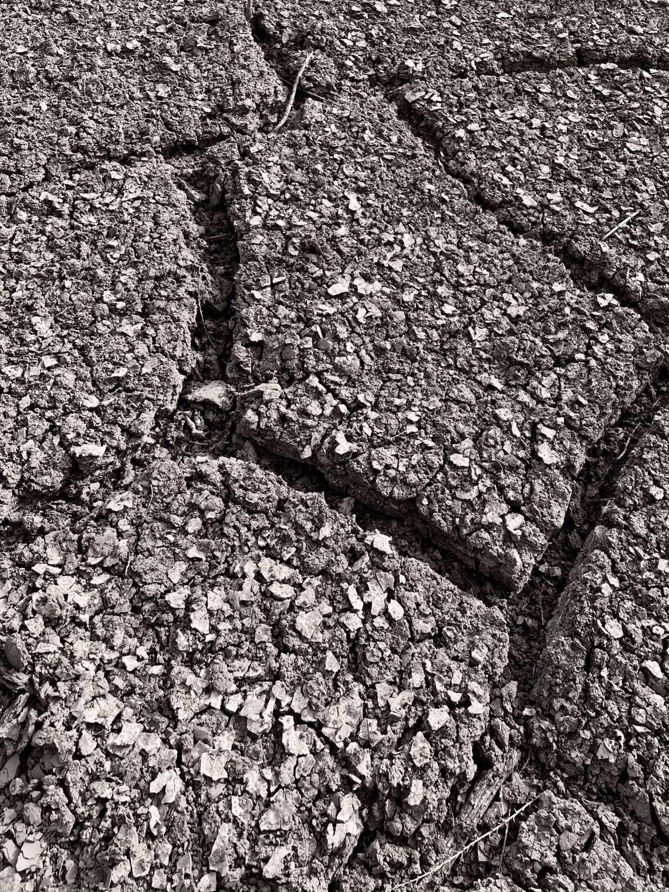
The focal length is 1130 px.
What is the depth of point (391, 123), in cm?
92.6
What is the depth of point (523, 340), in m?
0.82
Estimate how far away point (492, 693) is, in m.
0.70
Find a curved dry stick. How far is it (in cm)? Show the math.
Pixel: (293, 92)
Edge pixels: (274, 132), (311, 50)
Size in the image = √((311 - 274)² + (132 - 50)²) = 90 px
True size ≈ 7.4 cm
Distance from the camera = focal length × true size / size in the image = 1130 × 7.4 / 90 = 92.9 cm
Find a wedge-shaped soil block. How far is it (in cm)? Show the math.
Pixel: (418, 339)
Edge pixels: (250, 147), (564, 510)
Size in the image = √((564 - 250)² + (510 - 147)²) = 480 px
True size ≈ 34.5 cm
Distance from the camera = focal length × true size / size in the image = 1130 × 34.5 / 480 = 81.2 cm
